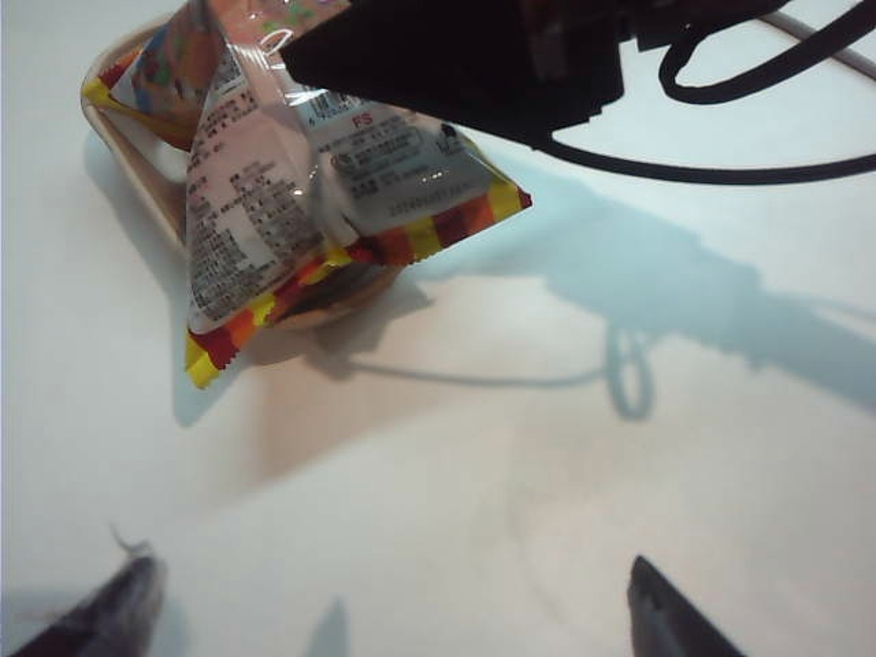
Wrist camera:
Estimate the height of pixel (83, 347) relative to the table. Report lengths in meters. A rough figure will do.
0.00 m

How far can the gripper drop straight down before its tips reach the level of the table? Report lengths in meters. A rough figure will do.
0.18 m

